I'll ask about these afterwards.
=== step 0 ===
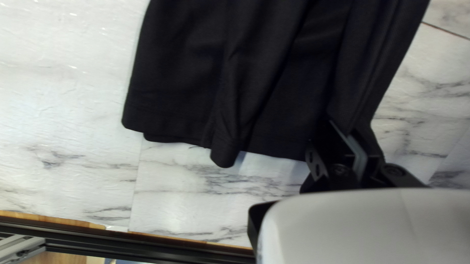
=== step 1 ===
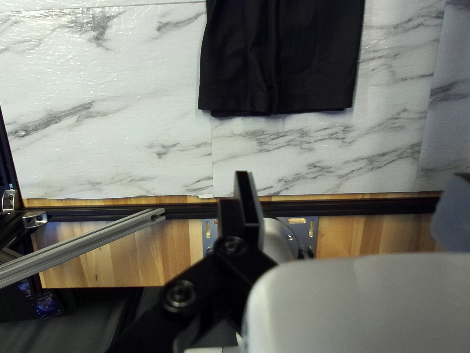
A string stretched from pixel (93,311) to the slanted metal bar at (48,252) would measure 69 cm.
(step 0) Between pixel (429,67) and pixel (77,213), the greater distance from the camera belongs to pixel (77,213).
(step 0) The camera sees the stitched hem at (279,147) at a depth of 24 cm.
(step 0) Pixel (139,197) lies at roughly 26 cm from the camera.
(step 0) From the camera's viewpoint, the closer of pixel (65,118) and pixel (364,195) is pixel (364,195).
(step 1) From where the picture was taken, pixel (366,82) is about 50 cm away.
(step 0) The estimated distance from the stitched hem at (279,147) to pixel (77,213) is 22 cm.
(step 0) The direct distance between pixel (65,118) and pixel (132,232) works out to 14 cm.
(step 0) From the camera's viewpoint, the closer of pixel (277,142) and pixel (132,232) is pixel (277,142).
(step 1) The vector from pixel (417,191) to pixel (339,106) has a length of 19 cm.
